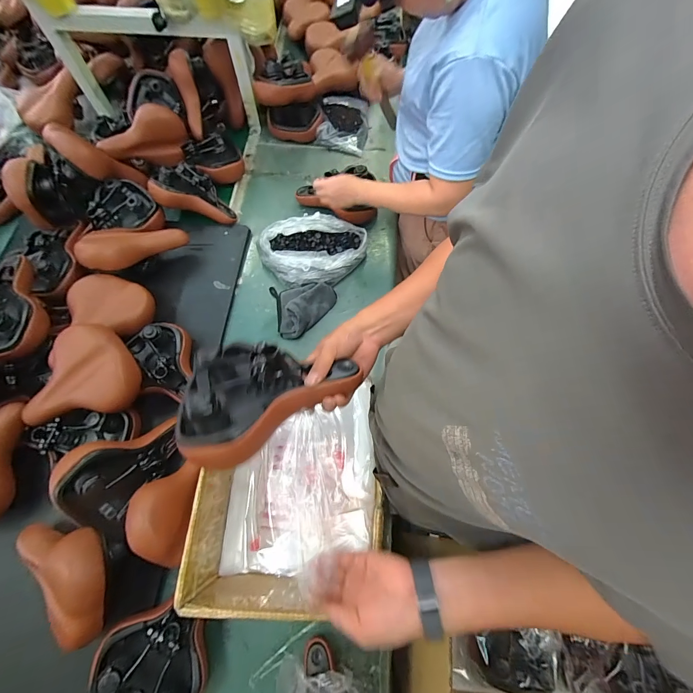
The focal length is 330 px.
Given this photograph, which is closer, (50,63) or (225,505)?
(225,505)

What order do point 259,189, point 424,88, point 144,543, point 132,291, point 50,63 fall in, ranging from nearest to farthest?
point 144,543 → point 424,88 → point 132,291 → point 259,189 → point 50,63

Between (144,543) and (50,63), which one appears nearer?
(144,543)

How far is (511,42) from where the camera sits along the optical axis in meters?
0.510

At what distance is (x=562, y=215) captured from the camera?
18.7cm

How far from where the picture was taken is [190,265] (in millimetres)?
946

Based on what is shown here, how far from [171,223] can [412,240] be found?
73.4cm

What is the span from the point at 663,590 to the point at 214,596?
57.2 centimetres

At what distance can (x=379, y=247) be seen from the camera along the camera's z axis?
38.30 inches

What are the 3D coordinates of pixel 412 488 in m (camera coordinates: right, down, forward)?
(0.088, 0.190, 0.434)

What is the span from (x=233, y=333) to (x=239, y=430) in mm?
527

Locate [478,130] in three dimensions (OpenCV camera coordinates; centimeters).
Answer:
(24.3, -39.6, 59.8)

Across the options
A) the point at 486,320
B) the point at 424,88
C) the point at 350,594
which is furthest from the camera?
the point at 424,88

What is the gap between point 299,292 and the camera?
0.890m

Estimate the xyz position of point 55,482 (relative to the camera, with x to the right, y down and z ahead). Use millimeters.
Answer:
(-521, 243, 582)

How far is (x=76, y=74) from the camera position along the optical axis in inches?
44.33

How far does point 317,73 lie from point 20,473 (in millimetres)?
1439

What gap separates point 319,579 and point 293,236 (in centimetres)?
81.2

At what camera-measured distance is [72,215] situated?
973 mm

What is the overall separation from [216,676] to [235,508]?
0.972 ft

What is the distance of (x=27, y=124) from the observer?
1130mm

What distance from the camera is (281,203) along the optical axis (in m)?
1.044

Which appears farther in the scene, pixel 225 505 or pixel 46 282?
pixel 46 282
